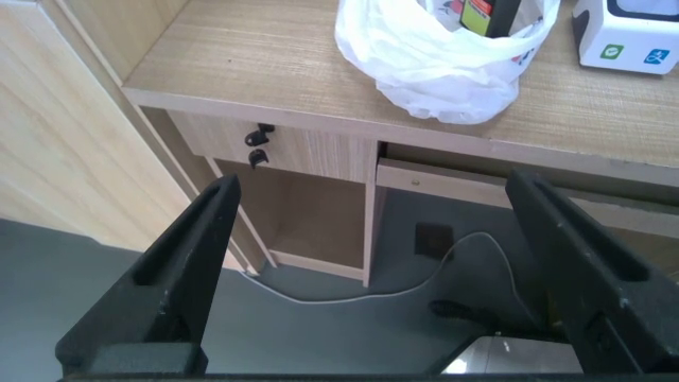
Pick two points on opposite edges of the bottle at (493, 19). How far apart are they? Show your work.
Actual size ≈ 6.4 cm
Edge pixels: (460, 19), (514, 19)
Size in the image = 514 − 460 = 54 px
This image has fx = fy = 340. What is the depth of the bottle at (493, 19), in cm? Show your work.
Distance from the camera = focal length × actual size ÷ size in the image = 340 × 6.4 ÷ 54 = 40.3 cm
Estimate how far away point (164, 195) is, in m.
0.642
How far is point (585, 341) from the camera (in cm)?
8.6
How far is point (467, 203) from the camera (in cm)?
111.8
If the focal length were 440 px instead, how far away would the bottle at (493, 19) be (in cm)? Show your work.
Distance from the camera = focal length × actual size ÷ size in the image = 440 × 6.4 ÷ 54 = 52.1 cm
